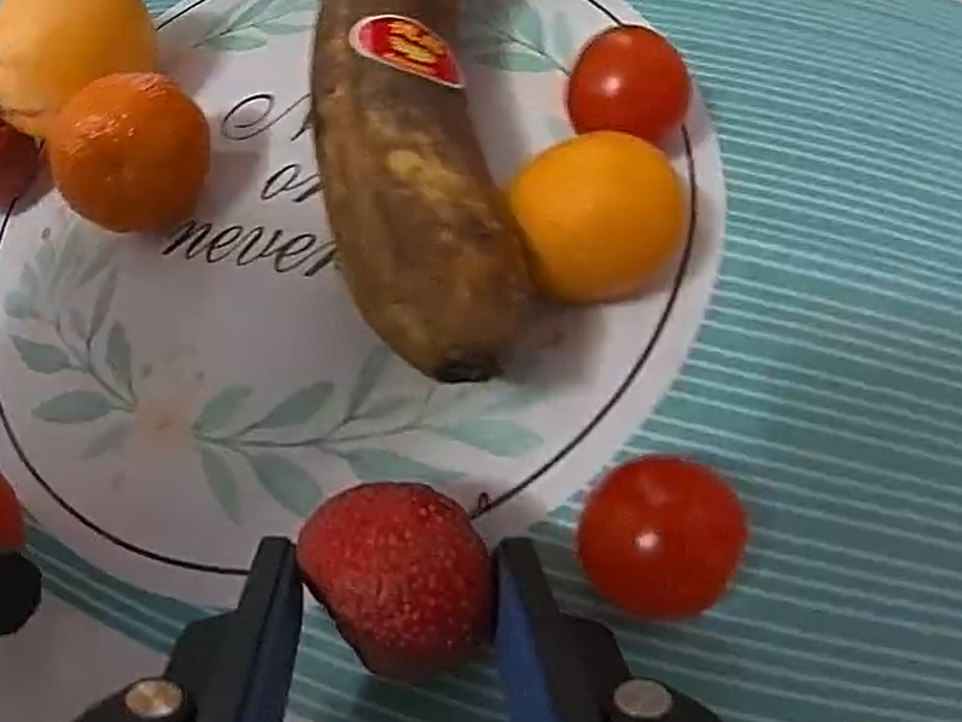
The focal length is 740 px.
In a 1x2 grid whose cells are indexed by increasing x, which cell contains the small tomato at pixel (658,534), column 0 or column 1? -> Column 1
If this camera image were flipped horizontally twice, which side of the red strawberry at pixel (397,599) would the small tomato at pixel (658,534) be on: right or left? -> Right
